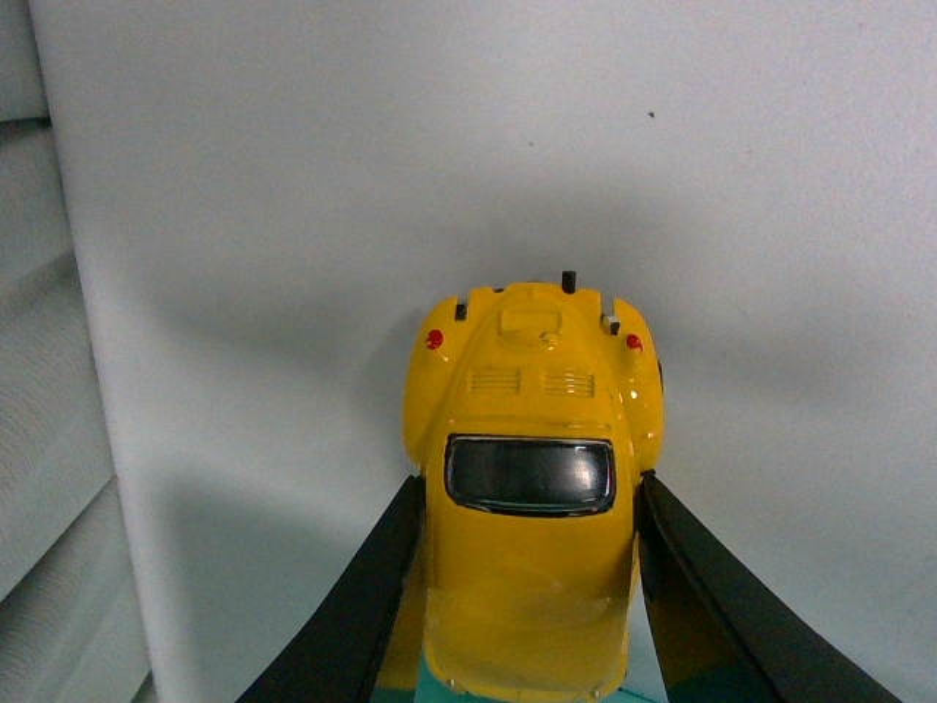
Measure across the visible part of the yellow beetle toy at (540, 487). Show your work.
Physical size ≈ 3.2 cm
Edge pixels: (426, 487), (637, 487)
Size in the image = 637 - 426 = 211 px
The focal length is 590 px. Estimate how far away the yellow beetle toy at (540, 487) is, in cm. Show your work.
Depth = focal length · physical size / size in the image = 590 · 3.2 / 211 = 8.9 cm
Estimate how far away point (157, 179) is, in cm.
13.0
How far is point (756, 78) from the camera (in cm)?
9.2
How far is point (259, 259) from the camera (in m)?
0.133
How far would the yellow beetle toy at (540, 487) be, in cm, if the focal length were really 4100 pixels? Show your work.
Depth = focal length · physical size / size in the image = 4100 · 3.2 / 211 = 62.2 cm
